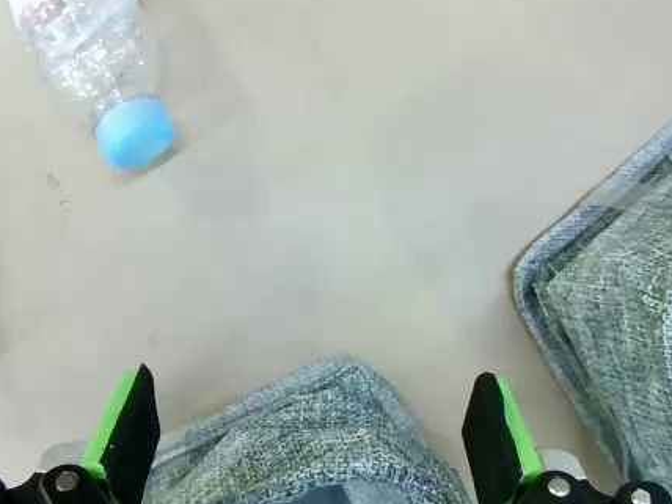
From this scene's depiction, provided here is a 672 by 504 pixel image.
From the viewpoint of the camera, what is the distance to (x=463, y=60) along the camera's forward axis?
0.788 ft

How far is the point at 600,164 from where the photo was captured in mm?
235

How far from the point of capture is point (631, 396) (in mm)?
144

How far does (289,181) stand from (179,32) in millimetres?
90

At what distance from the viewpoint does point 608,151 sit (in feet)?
0.77

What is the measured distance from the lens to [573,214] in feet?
0.76

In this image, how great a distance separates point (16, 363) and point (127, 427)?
0.17 meters

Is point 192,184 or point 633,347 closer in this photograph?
point 633,347

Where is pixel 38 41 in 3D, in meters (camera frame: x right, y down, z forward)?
(-0.127, -0.092, 0.211)

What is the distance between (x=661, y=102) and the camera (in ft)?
0.77

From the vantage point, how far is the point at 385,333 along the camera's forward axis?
9.22 inches

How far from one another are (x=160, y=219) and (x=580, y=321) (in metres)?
0.17

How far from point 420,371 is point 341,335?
0.04 m

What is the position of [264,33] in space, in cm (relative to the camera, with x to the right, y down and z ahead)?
(-3.1, -9.9, 24.5)

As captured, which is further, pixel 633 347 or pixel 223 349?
pixel 223 349

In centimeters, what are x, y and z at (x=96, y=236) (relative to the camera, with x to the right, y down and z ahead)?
(-10.8, -0.7, 24.2)

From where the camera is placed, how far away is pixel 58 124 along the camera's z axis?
0.809ft

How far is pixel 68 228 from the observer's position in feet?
0.80

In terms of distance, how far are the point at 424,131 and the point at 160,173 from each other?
0.384ft

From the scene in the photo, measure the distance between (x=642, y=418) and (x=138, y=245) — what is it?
8.15 inches
